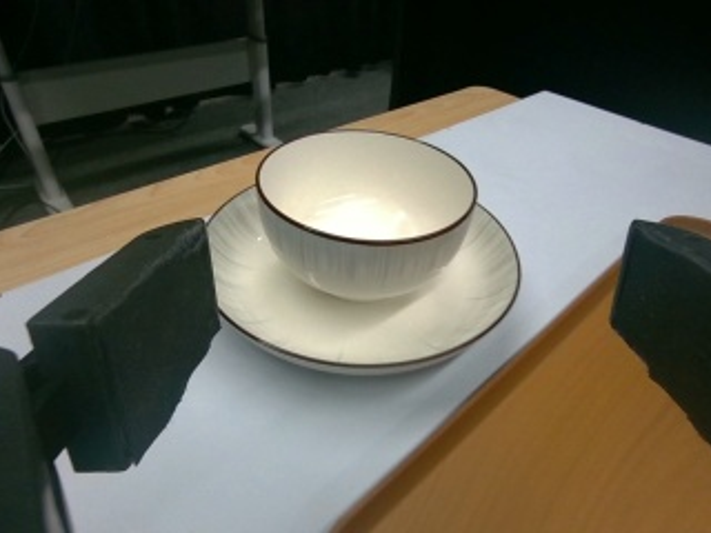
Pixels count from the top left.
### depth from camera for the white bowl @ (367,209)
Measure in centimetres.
30.9cm

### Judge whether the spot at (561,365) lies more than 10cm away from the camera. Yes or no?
Yes

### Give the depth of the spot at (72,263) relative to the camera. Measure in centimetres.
33.4cm

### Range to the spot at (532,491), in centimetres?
19.5cm

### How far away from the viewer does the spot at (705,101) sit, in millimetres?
725mm

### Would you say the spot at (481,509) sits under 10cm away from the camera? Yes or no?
No

